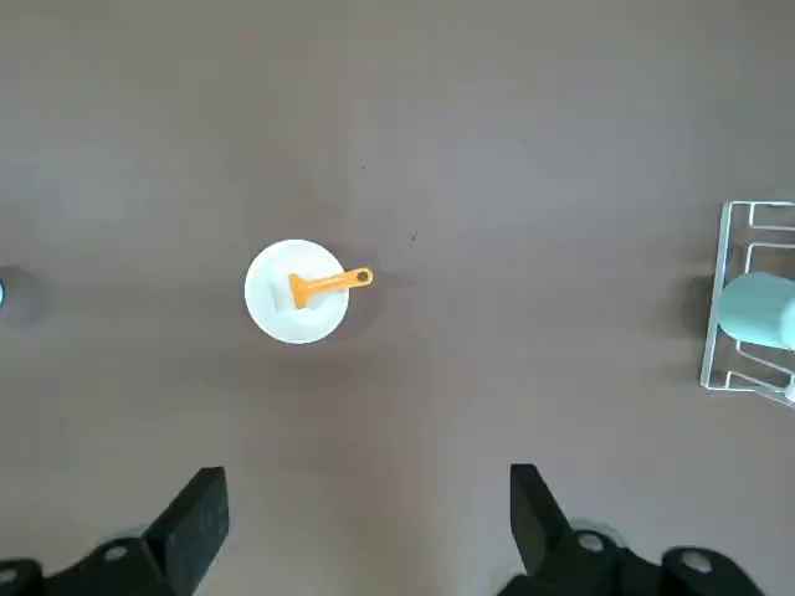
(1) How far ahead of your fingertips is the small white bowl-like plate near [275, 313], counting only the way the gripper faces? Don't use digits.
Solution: Forty-two centimetres.
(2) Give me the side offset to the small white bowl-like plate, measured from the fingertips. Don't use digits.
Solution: Left by fourteen centimetres.
